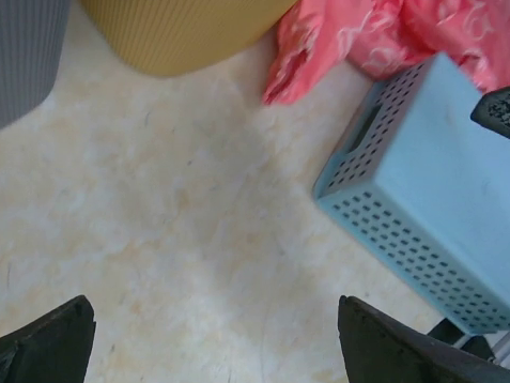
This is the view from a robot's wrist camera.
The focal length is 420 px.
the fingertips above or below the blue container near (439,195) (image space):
Below
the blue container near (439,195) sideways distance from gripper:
Right: 8.8 inches
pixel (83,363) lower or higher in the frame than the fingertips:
Lower
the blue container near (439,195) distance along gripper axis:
9.3 inches
